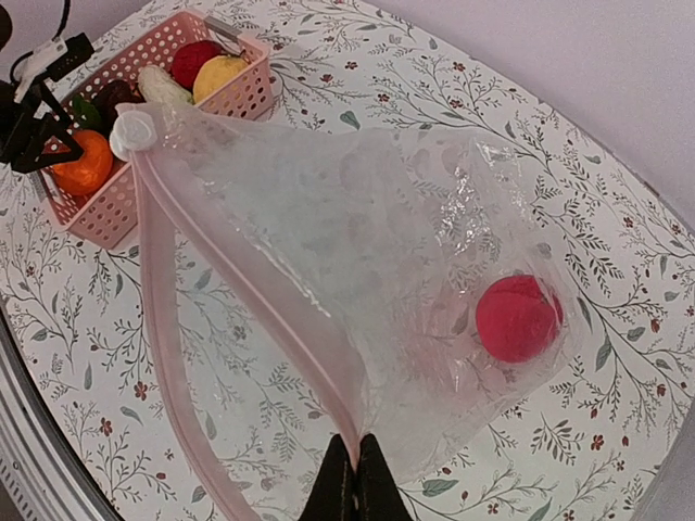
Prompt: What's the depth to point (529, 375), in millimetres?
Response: Its depth is about 308 mm.

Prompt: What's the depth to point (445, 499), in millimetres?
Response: Its depth is about 273 mm.

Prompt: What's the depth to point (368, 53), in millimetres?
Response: Its depth is about 454 mm.

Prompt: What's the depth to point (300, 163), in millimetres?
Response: Its depth is about 387 mm.

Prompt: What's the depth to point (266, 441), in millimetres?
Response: Its depth is about 296 mm.

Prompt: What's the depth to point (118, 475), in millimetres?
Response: Its depth is about 280 mm.

